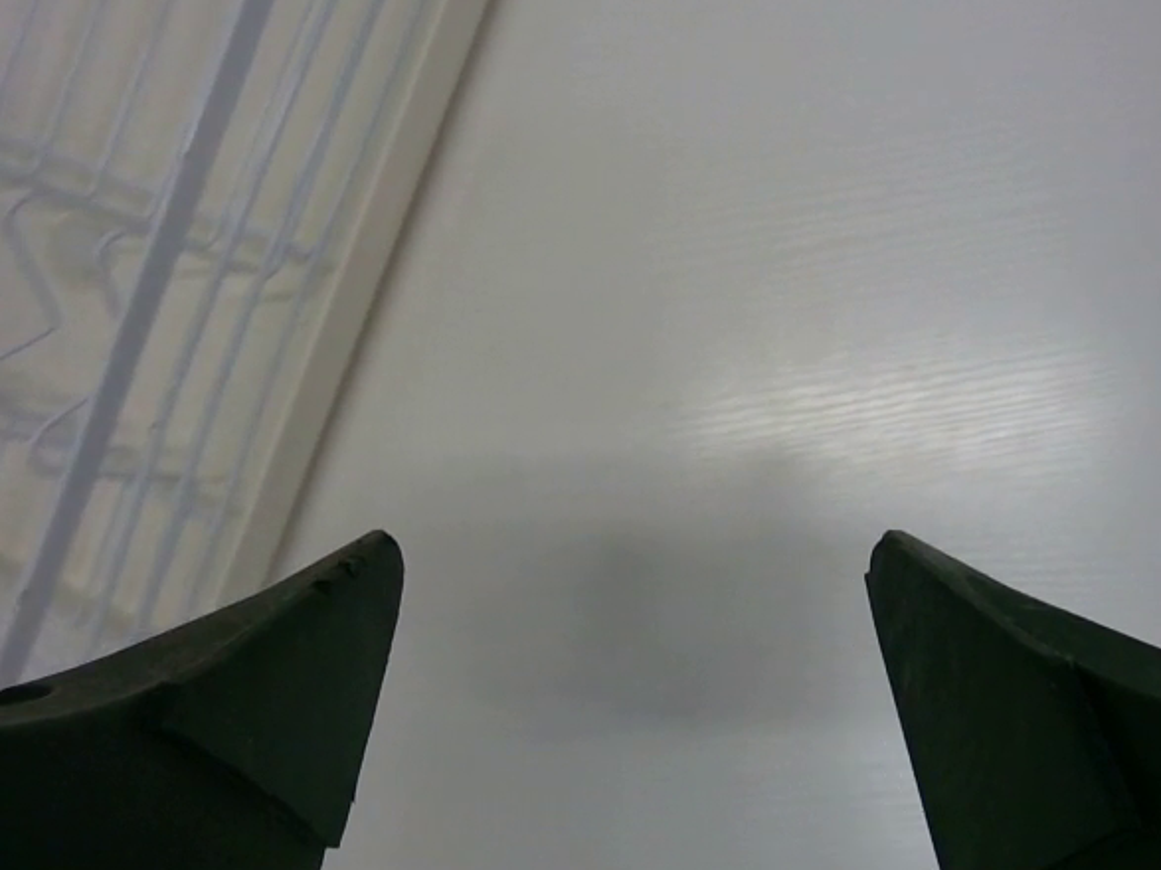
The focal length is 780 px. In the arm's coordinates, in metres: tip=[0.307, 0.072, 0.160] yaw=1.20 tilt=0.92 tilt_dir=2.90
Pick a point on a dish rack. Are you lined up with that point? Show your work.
Dish rack: at (173, 441)
Going straight down, the gripper lands at: (709, 513)
Offset right in the image ~ -0.181 m
Offset up in the image ~ 0.028 m
Image right, in the arm's axes = (cos(yaw), sin(yaw)) = (cos(1.20), sin(1.20)) = (0.362, 0.932)
Image up, in the arm's axes = (-sin(yaw), cos(yaw)) = (-0.932, 0.362)
Move = offset right * image right + offset up * image up = -0.181 * (0.362, 0.932) + 0.028 * (-0.932, 0.362) = (-0.092, -0.159) m
Target = tip + move = (0.307, 0.072) + (-0.092, -0.159) = (0.215, -0.087) m
Distance to move = sqrt((-0.092)**2 + (-0.159)**2) = 0.184 m
Lined up (within 0.02 m)? 0.184 >= 0.02, so no
